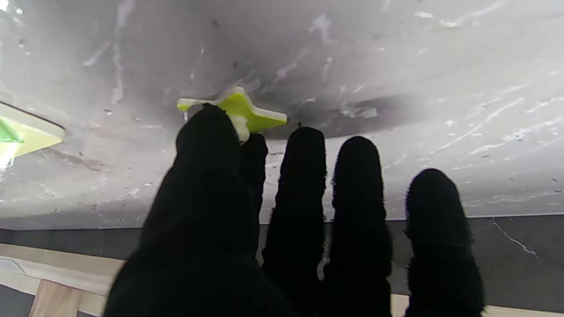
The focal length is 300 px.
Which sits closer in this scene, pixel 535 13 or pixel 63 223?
pixel 535 13

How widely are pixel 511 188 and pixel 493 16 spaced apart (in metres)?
0.186

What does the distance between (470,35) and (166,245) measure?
0.309ft

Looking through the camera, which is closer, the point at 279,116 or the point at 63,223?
the point at 279,116

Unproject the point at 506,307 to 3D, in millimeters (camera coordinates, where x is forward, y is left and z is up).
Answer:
(290, -208, -139)

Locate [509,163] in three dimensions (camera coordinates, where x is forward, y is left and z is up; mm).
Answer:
(174, -126, -3)

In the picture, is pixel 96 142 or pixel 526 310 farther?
pixel 526 310

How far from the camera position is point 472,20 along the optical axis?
7.9cm

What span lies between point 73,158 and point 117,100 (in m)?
0.111

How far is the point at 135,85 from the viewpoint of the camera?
0.352 ft

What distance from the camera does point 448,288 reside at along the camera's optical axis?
0.109 m

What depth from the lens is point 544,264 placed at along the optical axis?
0.924 ft

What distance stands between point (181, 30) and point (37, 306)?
2.611 feet

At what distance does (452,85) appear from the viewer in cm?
10.5

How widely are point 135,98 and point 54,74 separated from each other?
0.029 metres

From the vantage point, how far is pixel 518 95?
11.1 centimetres

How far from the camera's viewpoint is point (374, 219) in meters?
0.114

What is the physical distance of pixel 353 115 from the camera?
0.411ft

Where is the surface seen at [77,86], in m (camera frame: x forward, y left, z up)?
(0.109, 0.080, 0.028)

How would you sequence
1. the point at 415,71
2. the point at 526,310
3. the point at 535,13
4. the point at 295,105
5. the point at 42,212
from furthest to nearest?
the point at 42,212, the point at 526,310, the point at 295,105, the point at 415,71, the point at 535,13

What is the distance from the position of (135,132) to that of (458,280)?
15.5 centimetres

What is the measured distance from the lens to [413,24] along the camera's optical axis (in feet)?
0.264

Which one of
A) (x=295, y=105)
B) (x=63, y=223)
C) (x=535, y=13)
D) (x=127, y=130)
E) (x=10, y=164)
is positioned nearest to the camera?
(x=535, y=13)
